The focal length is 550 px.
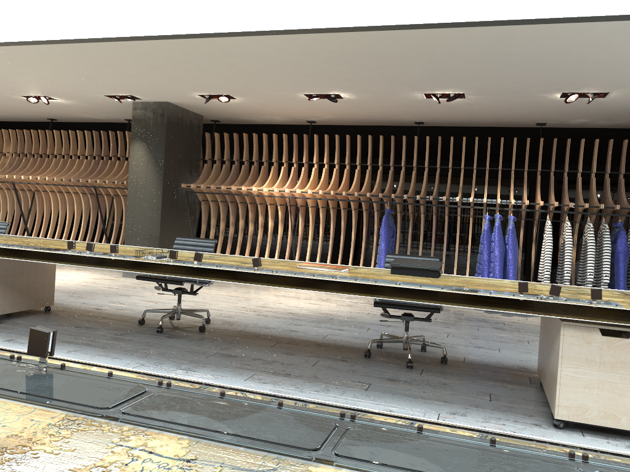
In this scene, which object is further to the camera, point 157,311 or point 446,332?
point 446,332

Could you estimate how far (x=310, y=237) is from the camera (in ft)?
29.8

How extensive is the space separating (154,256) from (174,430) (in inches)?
126

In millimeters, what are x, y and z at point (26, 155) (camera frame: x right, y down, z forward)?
(-11662, -3266, 22049)

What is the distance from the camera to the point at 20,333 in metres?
4.64

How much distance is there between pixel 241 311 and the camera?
6310 millimetres

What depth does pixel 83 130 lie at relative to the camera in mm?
13378

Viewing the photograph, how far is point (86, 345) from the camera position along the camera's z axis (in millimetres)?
4375

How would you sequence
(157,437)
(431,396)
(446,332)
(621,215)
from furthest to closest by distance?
1. (621,215)
2. (446,332)
3. (431,396)
4. (157,437)

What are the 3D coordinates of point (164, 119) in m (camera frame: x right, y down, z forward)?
(-2.32, -1.81, 8.40)

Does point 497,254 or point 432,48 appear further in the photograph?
point 497,254

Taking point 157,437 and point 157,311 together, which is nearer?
point 157,437

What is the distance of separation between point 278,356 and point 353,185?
4680 mm

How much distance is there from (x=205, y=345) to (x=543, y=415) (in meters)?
2.64

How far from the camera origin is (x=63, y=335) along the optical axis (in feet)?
15.3

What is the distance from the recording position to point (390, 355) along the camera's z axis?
185 inches

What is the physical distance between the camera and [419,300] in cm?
338

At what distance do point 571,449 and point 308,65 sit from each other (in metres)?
5.39

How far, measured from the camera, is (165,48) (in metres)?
5.60

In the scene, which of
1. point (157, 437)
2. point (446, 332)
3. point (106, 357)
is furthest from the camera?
point (446, 332)

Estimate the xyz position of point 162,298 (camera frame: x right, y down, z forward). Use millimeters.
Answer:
(-1904, 786, 6853)

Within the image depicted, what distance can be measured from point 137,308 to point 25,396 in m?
5.23

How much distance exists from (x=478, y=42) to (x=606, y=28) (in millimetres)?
995
